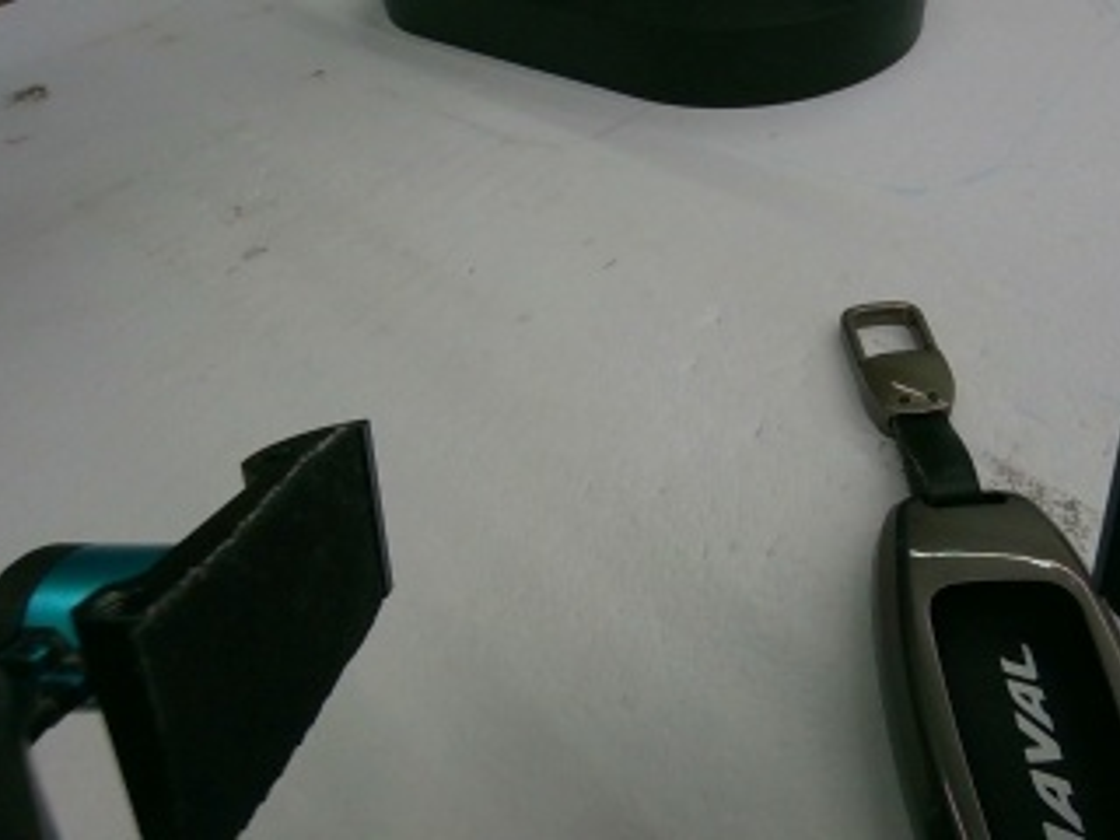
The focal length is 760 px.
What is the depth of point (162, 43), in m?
0.41
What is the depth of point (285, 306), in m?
0.24
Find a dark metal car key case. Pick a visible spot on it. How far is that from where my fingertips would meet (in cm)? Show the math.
Where the fingertips would meet: at (717, 463), depth ≈ 11.2 cm
Dark metal car key case: at (1027, 736), depth ≈ 12.2 cm
Forward = object depth - fingertip depth = 12.2 - 11.2 = 1.0 cm
Right of the fingertips ≈ 5.1 cm
Down from the fingertips ≈ 4.5 cm
Straight-line distance = √(forward² + right² + down²) = √(1.0² + 5.1² + 4.5²) = 6.9 cm
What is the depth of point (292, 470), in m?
0.07
